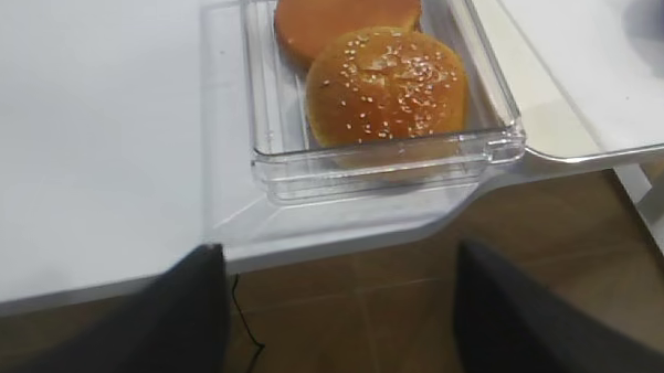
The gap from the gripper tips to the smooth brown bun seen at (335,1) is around 27.5 centimeters.
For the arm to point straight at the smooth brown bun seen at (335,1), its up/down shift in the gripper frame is 4.7 centimeters up.
